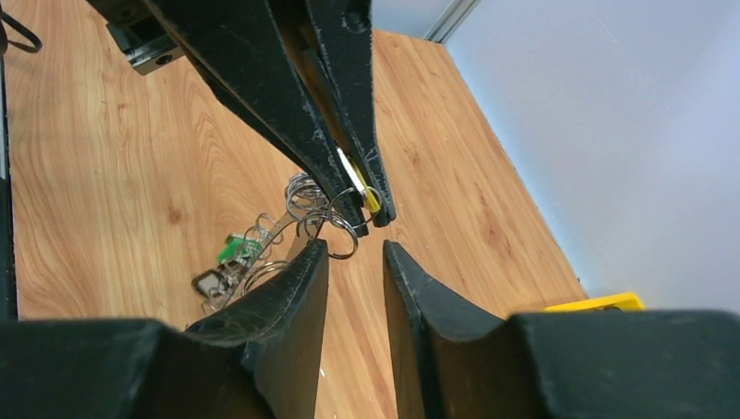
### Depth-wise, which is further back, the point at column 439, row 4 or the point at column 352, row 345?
the point at column 439, row 4

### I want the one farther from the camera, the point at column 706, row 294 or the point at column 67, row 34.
the point at column 706, row 294

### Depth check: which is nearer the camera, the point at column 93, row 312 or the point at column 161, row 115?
the point at column 93, row 312

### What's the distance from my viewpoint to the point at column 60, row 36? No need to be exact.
39 centimetres

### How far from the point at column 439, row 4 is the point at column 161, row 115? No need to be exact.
61 centimetres

